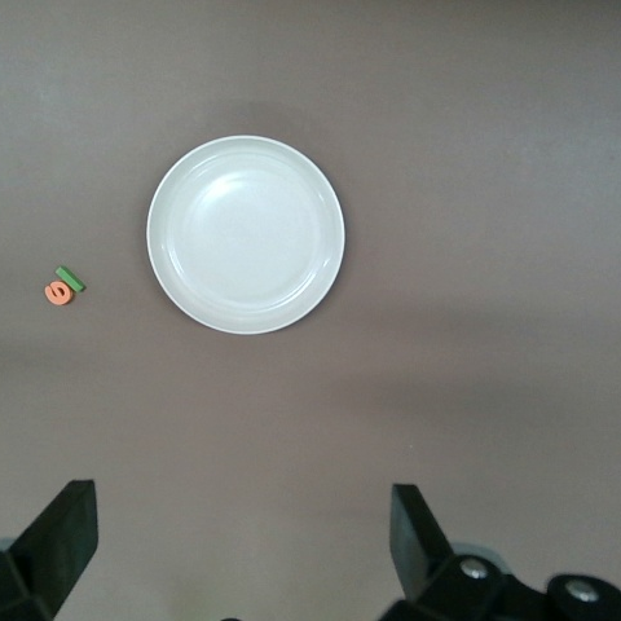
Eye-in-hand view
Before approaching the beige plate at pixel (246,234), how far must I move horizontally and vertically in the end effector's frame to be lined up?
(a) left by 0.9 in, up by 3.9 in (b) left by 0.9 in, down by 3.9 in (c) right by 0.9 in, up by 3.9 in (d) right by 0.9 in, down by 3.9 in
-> (a) left by 0.9 in, up by 3.9 in
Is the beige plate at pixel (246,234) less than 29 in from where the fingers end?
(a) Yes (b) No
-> (a) Yes
